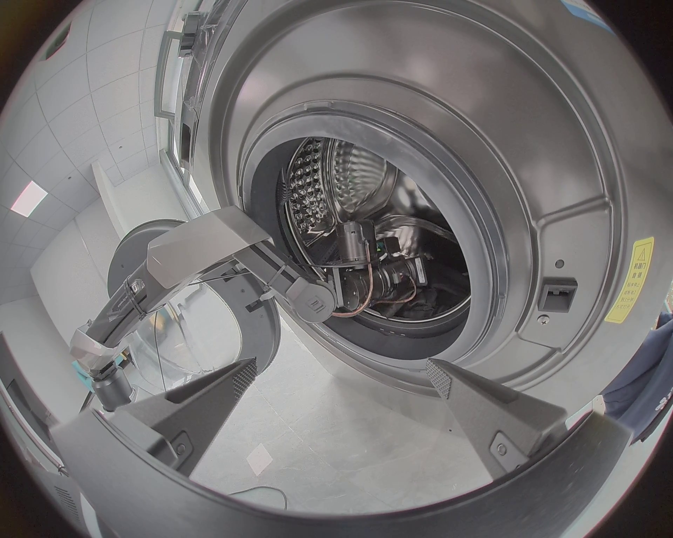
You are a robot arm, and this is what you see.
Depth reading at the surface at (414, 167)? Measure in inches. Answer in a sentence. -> The surface at (414, 167) sits about 3.1 inches away.
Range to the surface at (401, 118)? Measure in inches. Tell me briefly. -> Depth: 2.8 inches.
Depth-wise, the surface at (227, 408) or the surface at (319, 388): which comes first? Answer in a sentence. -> The surface at (227, 408) is nearer the lens.
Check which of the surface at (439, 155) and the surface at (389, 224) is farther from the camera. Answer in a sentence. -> It's the surface at (389, 224).
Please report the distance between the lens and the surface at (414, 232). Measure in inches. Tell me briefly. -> 16.3 inches, roughly.
